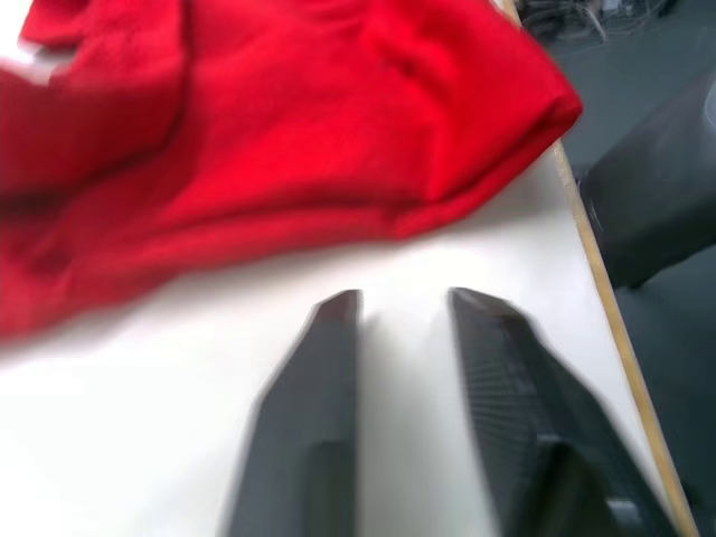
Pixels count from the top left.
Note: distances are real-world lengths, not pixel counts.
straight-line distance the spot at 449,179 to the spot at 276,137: 5cm.
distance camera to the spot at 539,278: 11cm.
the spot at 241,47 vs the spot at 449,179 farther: The spot at 241,47.
